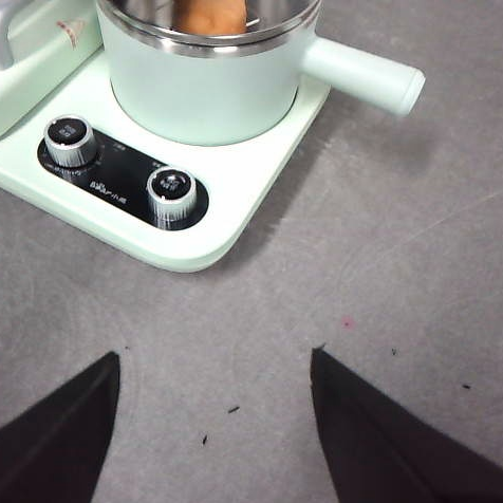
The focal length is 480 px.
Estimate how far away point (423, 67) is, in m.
0.505
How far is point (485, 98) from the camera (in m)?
0.487
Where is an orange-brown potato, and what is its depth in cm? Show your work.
Pixel: (211, 16)
Endpoints: (178, 17), (246, 17)
Size in the image = 246 − 178 = 68 px
Actual size ≈ 4.7 cm
Distance from the camera = focal length × actual size / size in the image = 480 × 4.7 / 68 = 33.2 cm
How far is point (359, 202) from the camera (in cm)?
41.3
